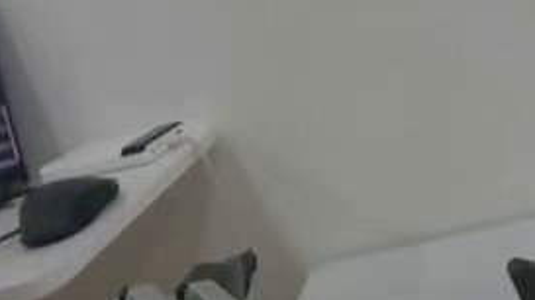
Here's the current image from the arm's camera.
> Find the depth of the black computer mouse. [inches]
21.4
